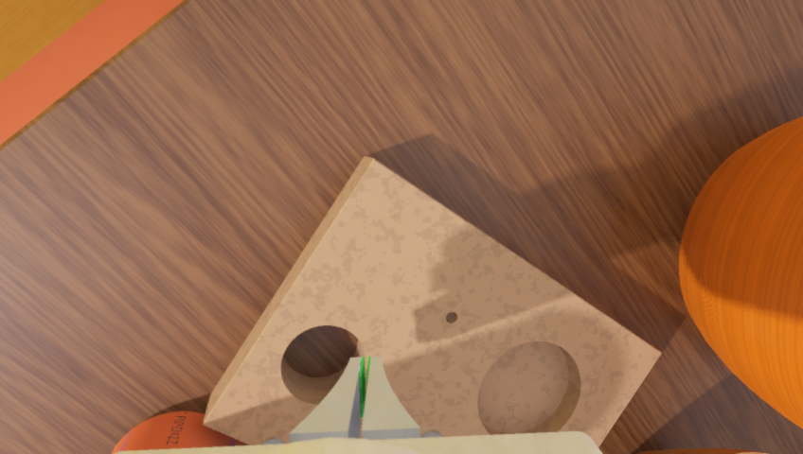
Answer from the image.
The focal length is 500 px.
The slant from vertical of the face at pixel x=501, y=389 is 90 deg.
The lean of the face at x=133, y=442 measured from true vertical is 0 deg.
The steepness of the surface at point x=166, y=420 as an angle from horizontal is 90 deg.
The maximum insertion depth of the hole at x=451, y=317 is 4 mm.
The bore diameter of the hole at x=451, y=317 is 5 mm.
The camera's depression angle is 73 deg.
